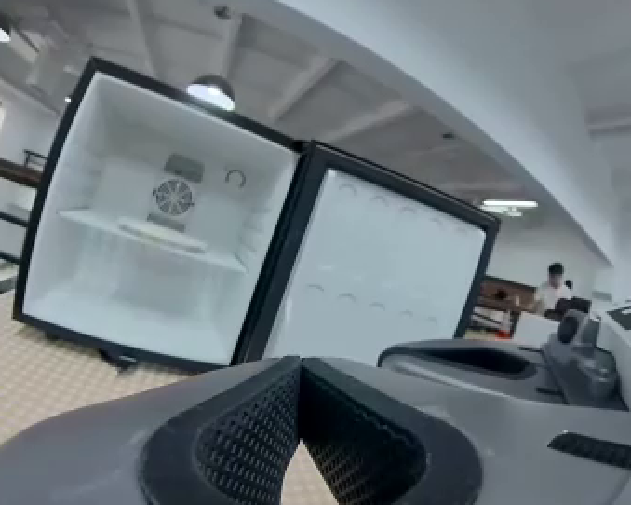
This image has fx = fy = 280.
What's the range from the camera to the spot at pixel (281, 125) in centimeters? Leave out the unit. 427.0
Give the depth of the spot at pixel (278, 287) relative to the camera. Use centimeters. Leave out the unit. 46.1
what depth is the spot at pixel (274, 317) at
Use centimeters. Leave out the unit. 46.5
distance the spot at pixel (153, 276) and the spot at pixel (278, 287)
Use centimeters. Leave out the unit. 34.6
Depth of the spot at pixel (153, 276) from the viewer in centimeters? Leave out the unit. 60.1
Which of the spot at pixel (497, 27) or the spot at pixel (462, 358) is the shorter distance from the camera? spot at pixel (462, 358)
